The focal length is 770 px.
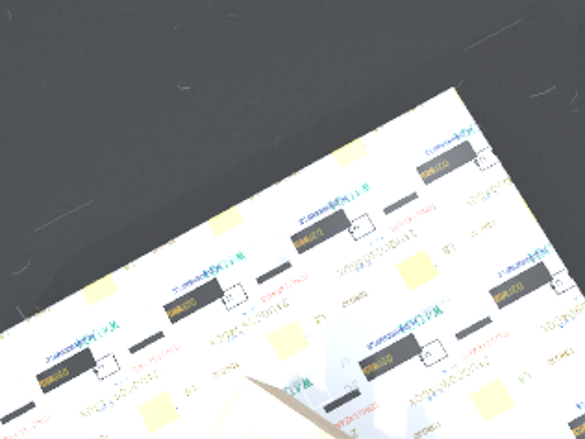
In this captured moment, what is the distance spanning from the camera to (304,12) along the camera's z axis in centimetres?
33.9

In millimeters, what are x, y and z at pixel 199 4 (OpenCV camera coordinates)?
(-40, -92, 348)

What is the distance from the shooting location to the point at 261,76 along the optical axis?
334mm

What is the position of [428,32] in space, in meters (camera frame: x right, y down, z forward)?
(0.057, -0.078, 0.327)

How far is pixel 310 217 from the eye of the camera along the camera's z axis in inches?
10.80

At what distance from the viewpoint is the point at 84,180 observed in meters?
0.333

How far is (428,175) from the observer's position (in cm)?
27.2

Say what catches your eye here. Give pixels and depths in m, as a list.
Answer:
- box (365, 336): 0.259 m

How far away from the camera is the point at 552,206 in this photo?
11.74 inches

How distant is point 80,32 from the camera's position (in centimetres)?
35.3

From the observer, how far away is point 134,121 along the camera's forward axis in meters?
0.337
